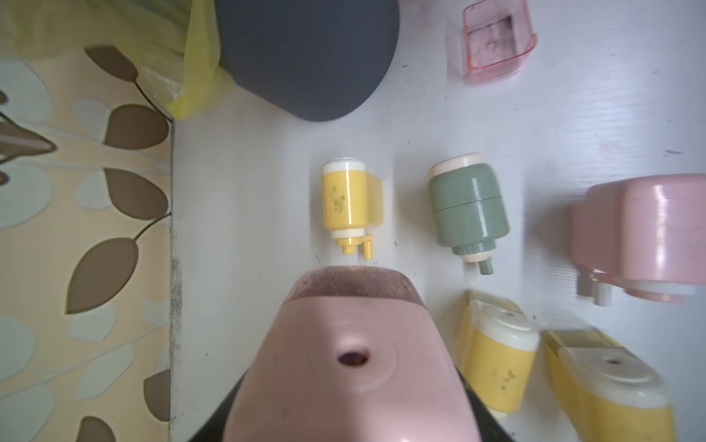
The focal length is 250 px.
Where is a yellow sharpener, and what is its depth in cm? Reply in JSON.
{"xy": [351, 189], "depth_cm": 22.6}
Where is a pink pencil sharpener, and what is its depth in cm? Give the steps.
Pixel: (638, 221)
Edges: (636, 178), (642, 298)
Apparent size = √((642 - 636)² + (298 - 178)²) = 120 px
Actual size ≈ 7.4 cm
Distance from the camera = focal length · actual size / apparent size = 250 · 7.4 / 120 = 15.4 cm
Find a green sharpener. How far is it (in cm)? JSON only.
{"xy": [464, 189], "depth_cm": 18.7}
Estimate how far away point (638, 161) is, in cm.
21.2
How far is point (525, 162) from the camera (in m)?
0.241
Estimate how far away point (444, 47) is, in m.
0.267
